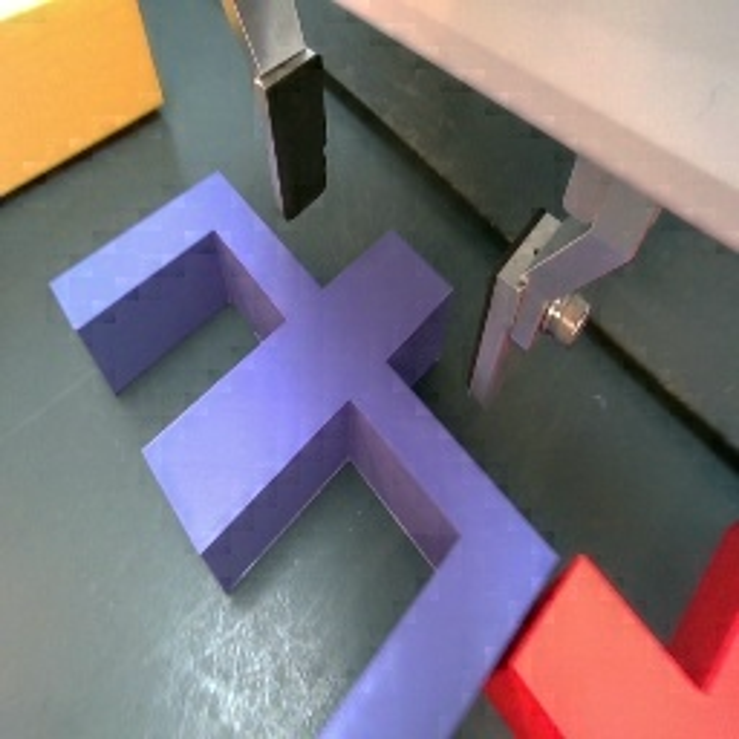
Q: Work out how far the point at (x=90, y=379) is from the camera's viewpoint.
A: About 0.17 metres.
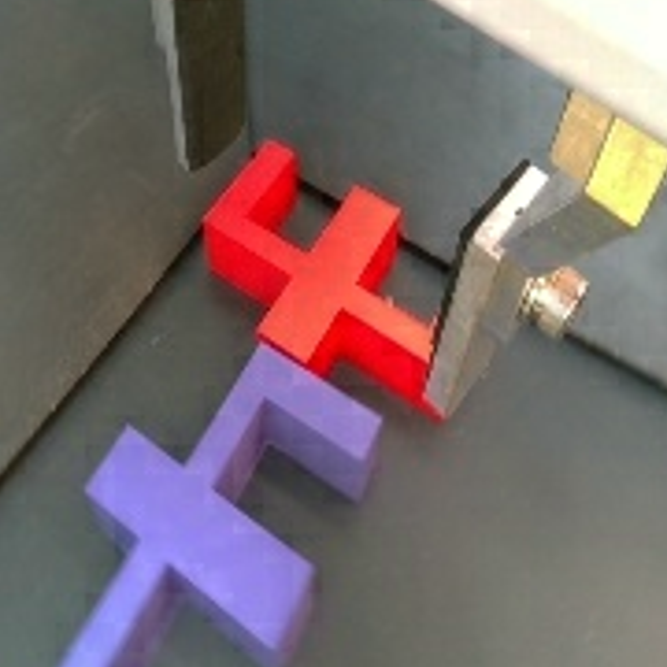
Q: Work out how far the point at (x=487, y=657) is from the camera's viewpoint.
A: About 0.25 metres.
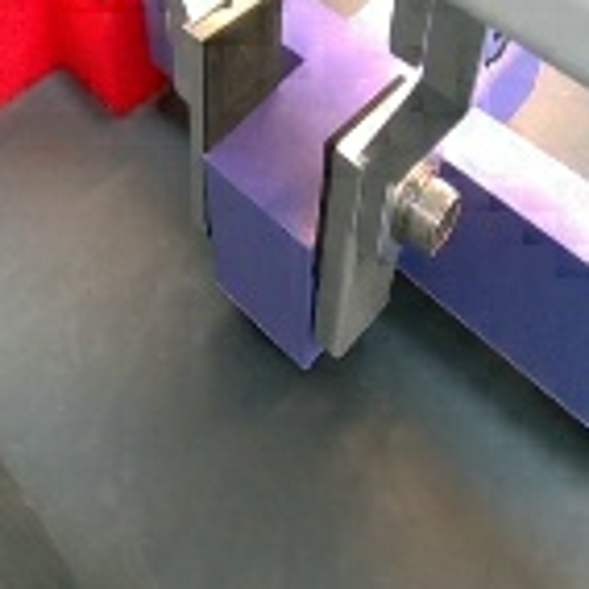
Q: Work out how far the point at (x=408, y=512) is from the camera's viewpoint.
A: About 0.14 metres.
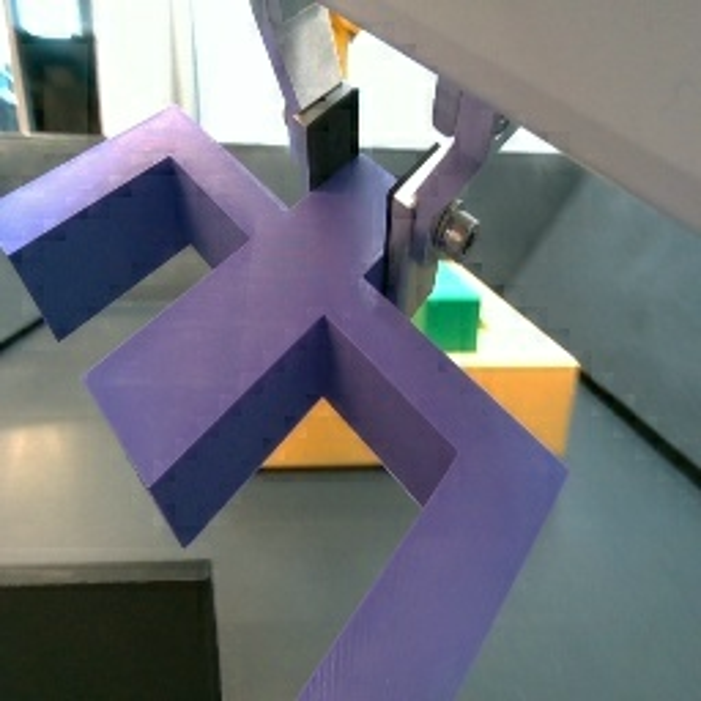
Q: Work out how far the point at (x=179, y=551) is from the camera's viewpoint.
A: About 0.22 metres.
